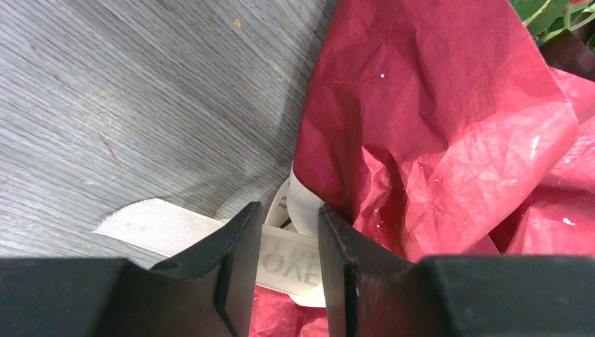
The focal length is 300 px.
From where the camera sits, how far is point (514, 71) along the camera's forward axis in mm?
90

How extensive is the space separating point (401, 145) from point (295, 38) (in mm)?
68

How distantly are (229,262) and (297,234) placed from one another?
70mm

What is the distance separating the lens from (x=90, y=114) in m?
0.120

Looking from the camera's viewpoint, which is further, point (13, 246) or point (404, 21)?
point (13, 246)

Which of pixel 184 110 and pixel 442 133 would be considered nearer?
pixel 442 133

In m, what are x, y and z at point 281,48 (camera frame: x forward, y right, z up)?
(0.133, -0.006, 0.054)

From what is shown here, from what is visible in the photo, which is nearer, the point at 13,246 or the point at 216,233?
the point at 216,233

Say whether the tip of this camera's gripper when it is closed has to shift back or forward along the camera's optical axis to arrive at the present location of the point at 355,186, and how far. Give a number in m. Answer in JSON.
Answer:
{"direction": "back", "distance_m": 0.029}

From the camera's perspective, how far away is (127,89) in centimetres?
12.0

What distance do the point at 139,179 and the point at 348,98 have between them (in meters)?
0.101

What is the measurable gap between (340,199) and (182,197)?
80 millimetres

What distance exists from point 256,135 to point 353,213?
6.1cm

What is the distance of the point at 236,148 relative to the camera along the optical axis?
0.151 meters

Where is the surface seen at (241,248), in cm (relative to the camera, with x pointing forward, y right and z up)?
(9.8, -1.7, -2.5)

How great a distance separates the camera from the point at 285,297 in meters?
0.170

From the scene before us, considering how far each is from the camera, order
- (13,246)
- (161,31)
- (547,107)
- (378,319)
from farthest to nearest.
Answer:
(13,246), (161,31), (547,107), (378,319)

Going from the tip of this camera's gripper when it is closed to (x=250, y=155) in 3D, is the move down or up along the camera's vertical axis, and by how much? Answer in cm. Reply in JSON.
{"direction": "up", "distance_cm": 2.7}

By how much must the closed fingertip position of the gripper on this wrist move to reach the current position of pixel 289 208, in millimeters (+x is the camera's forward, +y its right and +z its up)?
(4, 1, 0)

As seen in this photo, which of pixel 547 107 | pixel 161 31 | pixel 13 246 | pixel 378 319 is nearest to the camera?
pixel 378 319

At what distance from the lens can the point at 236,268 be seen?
0.287ft

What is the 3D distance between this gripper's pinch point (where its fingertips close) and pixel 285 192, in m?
0.023

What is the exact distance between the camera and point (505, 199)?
0.343ft

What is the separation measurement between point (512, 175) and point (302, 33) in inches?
3.89

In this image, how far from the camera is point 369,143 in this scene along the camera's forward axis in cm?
11.0

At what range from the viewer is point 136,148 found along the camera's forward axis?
0.437 ft

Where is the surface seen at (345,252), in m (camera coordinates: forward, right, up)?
(0.085, 0.014, -0.022)
